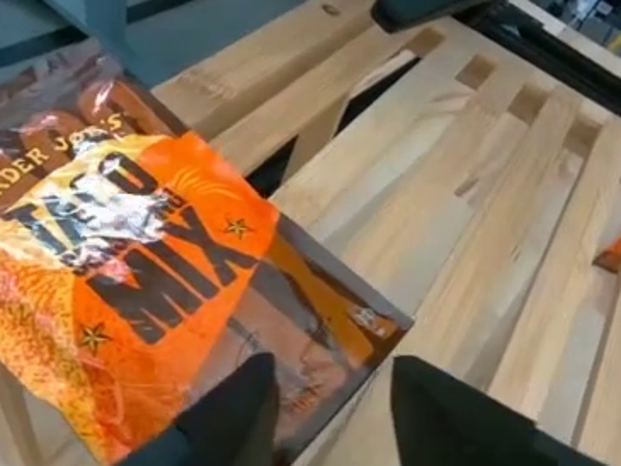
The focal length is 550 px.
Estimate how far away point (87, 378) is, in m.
0.12
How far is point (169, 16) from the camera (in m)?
1.79
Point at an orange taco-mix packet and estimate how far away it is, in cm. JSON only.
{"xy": [96, 242], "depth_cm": 12.8}
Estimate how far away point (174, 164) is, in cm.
14.4
